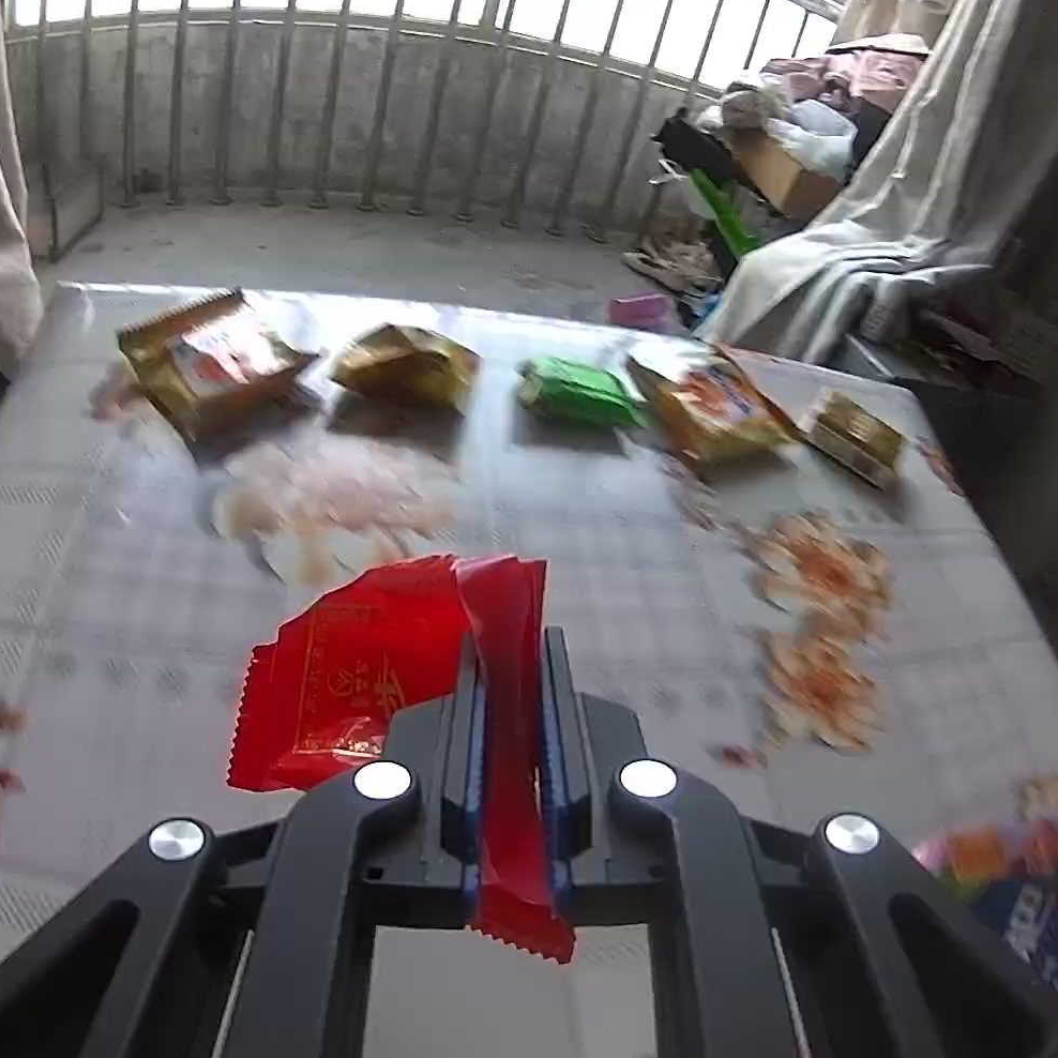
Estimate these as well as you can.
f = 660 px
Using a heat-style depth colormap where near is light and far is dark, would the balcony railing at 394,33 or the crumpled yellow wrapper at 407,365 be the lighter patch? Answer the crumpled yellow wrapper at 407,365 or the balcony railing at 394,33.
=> the crumpled yellow wrapper
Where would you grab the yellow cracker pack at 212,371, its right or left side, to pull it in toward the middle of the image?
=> right
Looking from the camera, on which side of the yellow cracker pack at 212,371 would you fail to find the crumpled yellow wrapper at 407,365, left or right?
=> left
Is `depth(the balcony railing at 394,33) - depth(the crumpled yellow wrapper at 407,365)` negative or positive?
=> positive
